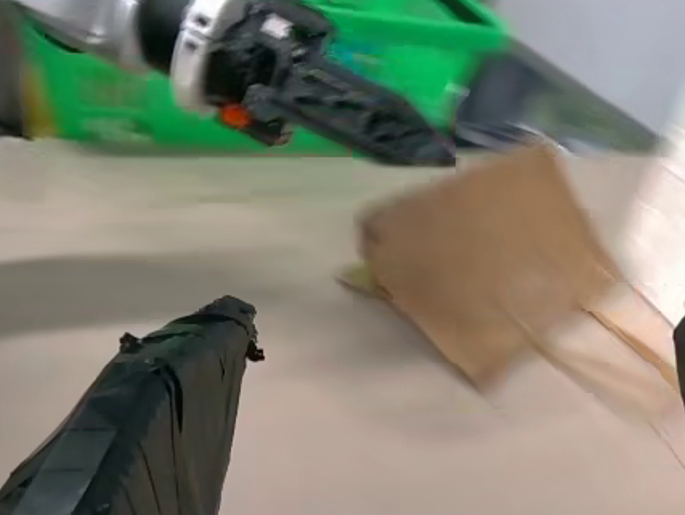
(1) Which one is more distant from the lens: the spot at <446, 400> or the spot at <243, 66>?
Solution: the spot at <446, 400>
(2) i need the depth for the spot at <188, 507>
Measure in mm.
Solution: 76 millimetres
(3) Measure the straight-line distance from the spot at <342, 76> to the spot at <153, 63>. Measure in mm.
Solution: 92 millimetres
